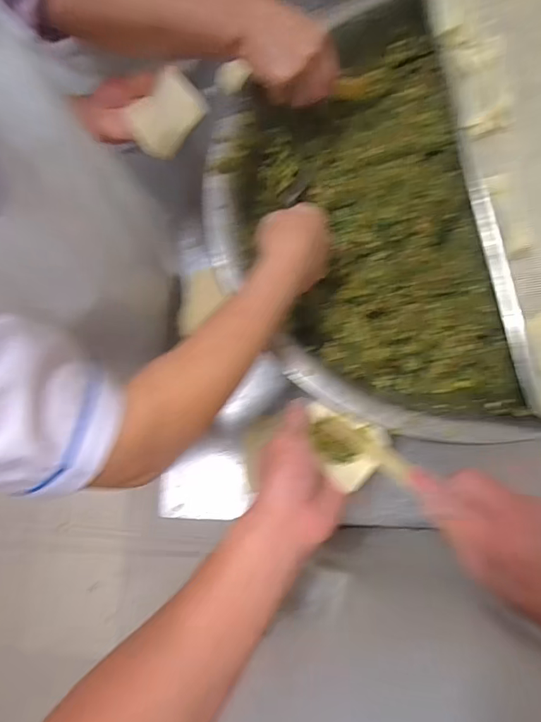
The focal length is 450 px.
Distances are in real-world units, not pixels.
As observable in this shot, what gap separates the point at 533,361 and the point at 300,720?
0.375 m

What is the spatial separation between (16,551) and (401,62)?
1695mm

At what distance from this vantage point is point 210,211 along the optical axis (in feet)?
1.748

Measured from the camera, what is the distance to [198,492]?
2.173ft

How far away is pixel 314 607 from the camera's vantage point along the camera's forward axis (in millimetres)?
410

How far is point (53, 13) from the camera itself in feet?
1.496

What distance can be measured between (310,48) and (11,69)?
0.989ft

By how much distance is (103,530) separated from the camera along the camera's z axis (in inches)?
58.02

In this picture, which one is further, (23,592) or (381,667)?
(23,592)

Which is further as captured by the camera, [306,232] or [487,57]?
[487,57]

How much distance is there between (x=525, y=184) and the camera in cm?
51.6

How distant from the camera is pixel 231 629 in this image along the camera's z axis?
13.73 inches

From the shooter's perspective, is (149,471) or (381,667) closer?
(381,667)

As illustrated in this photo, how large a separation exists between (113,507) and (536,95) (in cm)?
146.3

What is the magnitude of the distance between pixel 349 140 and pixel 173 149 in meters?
0.249

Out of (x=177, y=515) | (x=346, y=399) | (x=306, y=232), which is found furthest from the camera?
(x=177, y=515)

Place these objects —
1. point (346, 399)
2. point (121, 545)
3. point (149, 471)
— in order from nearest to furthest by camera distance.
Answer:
point (149, 471) < point (346, 399) < point (121, 545)

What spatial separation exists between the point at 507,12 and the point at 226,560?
0.680 m

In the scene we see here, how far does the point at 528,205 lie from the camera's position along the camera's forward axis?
512 millimetres

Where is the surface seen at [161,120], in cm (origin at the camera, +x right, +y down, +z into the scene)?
(-12.5, -27.7, 52.0)

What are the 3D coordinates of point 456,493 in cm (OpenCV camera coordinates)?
(15.9, 11.3, 38.5)

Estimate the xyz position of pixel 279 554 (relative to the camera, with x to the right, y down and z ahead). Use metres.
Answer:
(0.007, 0.160, 0.374)

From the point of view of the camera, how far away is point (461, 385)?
59.6 cm
